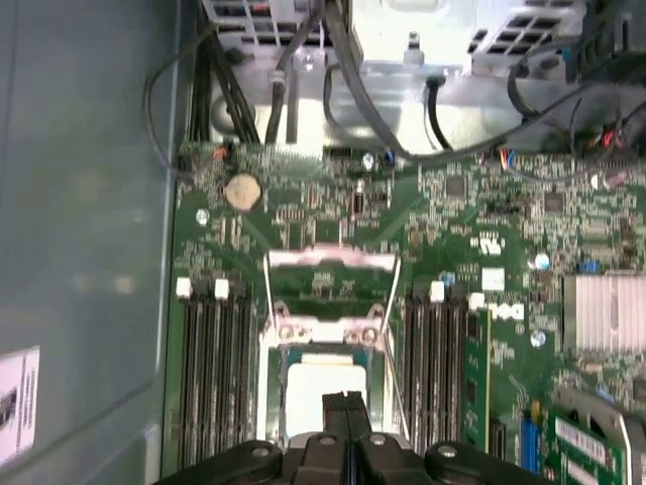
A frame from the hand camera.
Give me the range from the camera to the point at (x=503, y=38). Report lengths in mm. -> 228
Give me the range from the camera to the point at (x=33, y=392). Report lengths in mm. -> 124
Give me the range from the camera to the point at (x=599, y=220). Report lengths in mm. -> 232
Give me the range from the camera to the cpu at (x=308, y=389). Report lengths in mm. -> 216
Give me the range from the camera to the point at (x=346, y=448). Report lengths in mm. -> 103
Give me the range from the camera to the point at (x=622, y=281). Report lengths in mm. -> 223
